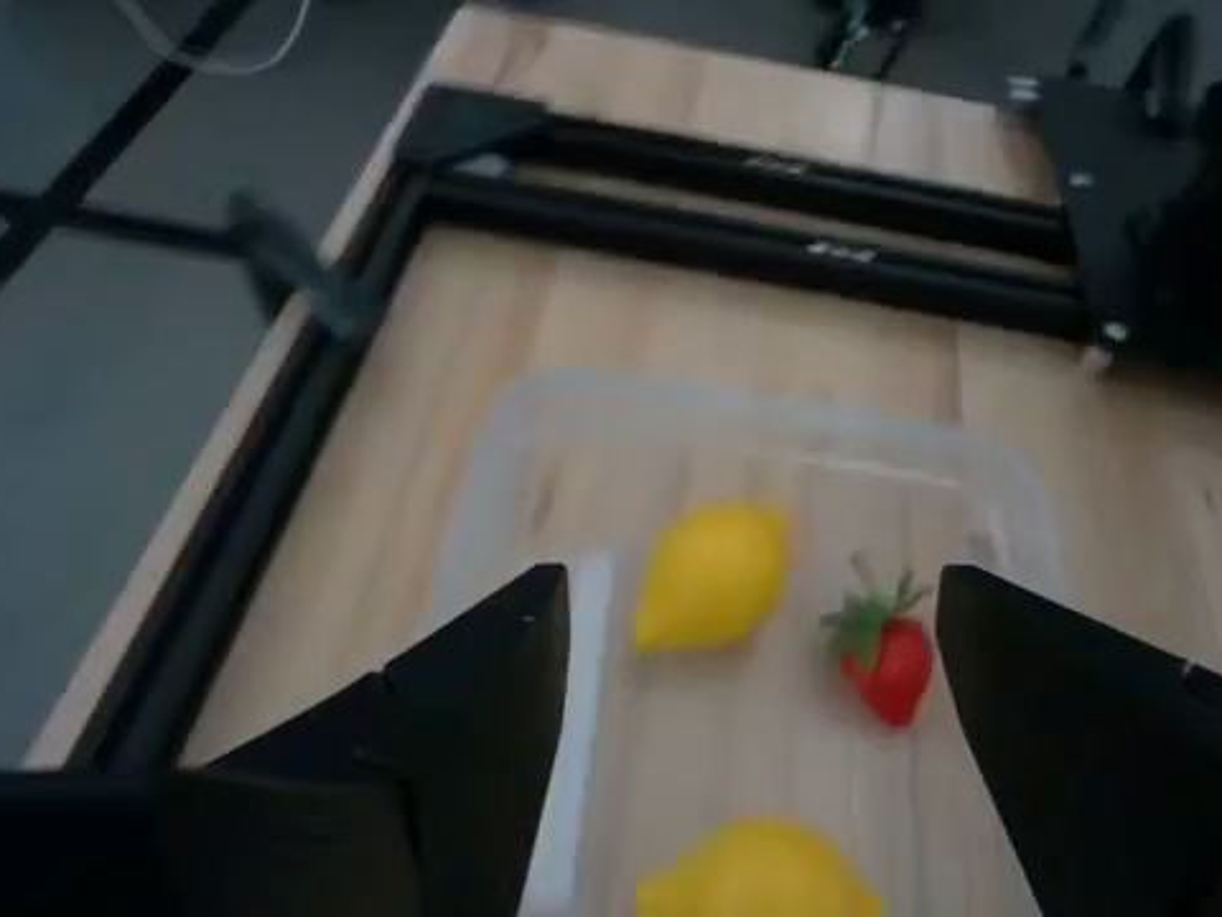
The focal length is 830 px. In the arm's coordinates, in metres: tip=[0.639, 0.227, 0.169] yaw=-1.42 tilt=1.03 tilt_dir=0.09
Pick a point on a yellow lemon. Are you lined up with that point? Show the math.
Yellow lemon: at (711, 574)
Going straight down, the gripper lands at: (667, 880)
Offset right in the picture ≈ 0.010 m
Offset up in the picture ≈ 0.082 m
Picture right, in the arm's axes = (cos(yaw), sin(yaw)) = (cos(-1.42), sin(-1.42)) = (0.150, -0.989)
Picture up, in the arm's axes = (-sin(yaw), cos(yaw)) = (0.989, 0.150)
Move = offset right × picture right + offset up × picture up = 0.010 × (0.150, -0.989) + 0.082 × (0.989, 0.150) = (0.083, 0.002) m
Goal = tip + move = (0.639, 0.227) + (0.083, 0.002) = (0.722, 0.229) m
Distance to move = √(0.083² + 0.002²) = 0.083 m
Lined up (within 0.02 m)? 0.083 ≥ 0.02, so no
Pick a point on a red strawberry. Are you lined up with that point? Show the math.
Red strawberry: at (887, 655)
Going straight down, the gripper lands at: (667, 880)
Offset right in the picture ≈ 0.070 m
Offset up in the picture ≈ 0.065 m
Picture right, in the arm's axes = (cos(yaw), sin(yaw)) = (cos(-1.42), sin(-1.42)) = (0.150, -0.989)
Picture up, in the arm's axes = (-sin(yaw), cos(yaw)) = (0.989, 0.150)
Move = offset right × picture right + offset up × picture up = 0.070 × (0.150, -0.989) + 0.065 × (0.989, 0.150) = (0.075, -0.059) m
Goal = tip + move = (0.639, 0.227) + (0.075, -0.059) = (0.714, 0.168) m
Distance to move = √(0.075² + (-0.059)²) = 0.095 m
Lined up (within 0.02 m)? 0.095 ≥ 0.02, so no
